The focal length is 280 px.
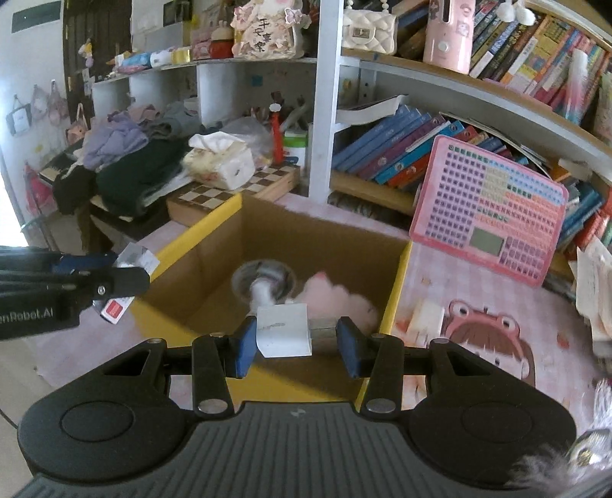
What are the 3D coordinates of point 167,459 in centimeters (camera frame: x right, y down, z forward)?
(-2.4, 3.8, 3.9)

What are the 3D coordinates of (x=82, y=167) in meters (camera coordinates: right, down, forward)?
(-0.591, -0.241, 0.597)

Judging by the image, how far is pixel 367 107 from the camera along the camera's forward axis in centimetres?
50.4

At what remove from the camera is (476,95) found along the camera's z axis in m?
0.437

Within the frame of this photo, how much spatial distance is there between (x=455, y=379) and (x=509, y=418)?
0.021 meters

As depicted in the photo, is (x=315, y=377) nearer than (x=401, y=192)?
Yes

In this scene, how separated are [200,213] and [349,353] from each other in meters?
0.440

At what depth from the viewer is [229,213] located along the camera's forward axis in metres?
0.370

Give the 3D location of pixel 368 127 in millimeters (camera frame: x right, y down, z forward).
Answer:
(164, -291, 590)

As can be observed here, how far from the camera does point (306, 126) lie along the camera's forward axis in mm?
704

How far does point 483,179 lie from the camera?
17.42 inches

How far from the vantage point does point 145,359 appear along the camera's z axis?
73 mm

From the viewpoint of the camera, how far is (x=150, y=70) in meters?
0.730

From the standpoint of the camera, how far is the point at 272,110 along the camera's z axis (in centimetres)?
58.2

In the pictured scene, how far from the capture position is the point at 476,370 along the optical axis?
0.068 metres

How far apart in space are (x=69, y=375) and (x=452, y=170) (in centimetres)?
70.1

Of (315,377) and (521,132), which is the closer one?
(315,377)

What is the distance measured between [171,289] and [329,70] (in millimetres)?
458

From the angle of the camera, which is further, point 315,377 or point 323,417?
point 315,377

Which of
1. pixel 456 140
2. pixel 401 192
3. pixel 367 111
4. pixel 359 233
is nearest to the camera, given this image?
pixel 359 233

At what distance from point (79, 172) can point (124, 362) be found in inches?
31.16

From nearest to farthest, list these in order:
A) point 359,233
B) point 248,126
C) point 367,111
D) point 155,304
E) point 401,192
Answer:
point 155,304, point 359,233, point 367,111, point 401,192, point 248,126

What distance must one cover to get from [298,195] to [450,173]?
33.5 cm
